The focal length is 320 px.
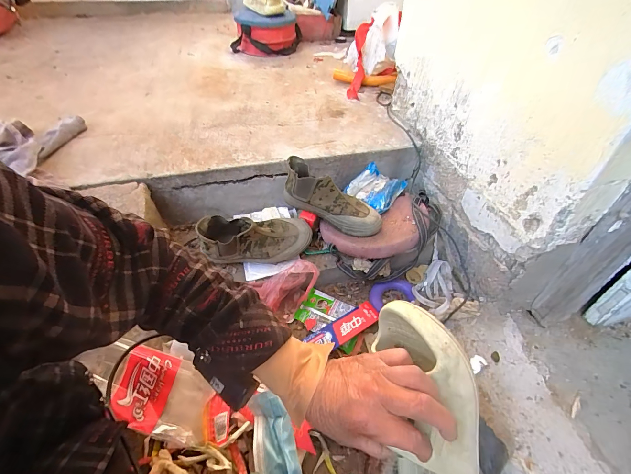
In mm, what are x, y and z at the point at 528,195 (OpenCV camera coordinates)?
(353, -69, 524)

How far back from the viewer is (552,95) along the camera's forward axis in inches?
18.07

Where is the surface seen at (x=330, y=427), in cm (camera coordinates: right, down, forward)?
(1.2, 16.3, 27.2)

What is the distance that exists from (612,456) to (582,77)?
1.776ft

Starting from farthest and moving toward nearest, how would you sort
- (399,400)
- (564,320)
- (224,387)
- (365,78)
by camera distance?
1. (365,78)
2. (564,320)
3. (224,387)
4. (399,400)

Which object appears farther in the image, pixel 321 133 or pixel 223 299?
pixel 321 133

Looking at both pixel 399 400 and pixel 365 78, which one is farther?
pixel 365 78

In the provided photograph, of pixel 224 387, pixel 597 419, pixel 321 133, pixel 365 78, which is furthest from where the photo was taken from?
pixel 365 78

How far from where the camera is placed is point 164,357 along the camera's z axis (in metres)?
0.48

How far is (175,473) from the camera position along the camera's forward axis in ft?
1.39

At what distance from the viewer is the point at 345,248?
0.70 m

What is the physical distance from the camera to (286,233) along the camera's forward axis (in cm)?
69.8

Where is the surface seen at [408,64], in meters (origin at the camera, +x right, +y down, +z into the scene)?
(0.234, -0.432, 0.794)

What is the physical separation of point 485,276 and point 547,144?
29.2 centimetres

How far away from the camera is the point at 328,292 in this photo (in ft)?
2.45

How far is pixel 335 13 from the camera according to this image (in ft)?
4.68

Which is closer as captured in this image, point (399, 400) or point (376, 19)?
point (399, 400)

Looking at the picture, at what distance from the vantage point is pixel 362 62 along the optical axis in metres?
1.06

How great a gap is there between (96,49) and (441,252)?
5.029 feet

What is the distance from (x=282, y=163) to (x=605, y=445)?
747 millimetres

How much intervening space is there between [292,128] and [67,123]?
1.796ft

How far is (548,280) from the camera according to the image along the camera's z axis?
583 millimetres

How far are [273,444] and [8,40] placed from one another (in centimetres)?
179.8
